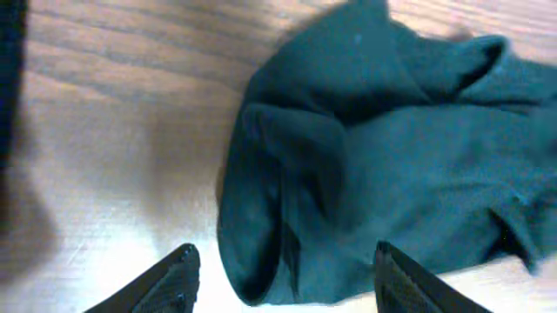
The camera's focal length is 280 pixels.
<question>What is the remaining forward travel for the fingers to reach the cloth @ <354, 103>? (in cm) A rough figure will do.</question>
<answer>approx. 10 centimetres</answer>
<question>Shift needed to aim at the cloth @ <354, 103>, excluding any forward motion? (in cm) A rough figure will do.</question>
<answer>right by 5 centimetres, then up by 2 centimetres</answer>
